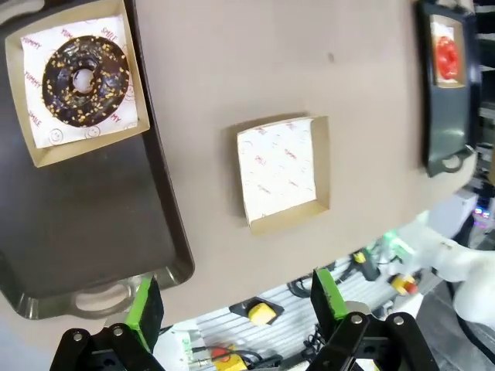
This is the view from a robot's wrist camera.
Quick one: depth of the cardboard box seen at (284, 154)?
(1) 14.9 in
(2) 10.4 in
(1) 14.9 in
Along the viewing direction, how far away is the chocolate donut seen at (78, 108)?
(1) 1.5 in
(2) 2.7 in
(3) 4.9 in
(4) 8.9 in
(4) 8.9 in
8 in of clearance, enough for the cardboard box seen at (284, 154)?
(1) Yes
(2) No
(1) Yes
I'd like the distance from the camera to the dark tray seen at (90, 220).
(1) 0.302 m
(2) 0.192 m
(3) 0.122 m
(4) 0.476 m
(1) 0.302 m
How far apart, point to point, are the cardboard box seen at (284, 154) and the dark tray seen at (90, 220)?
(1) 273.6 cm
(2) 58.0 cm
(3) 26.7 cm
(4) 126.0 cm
(3) 26.7 cm
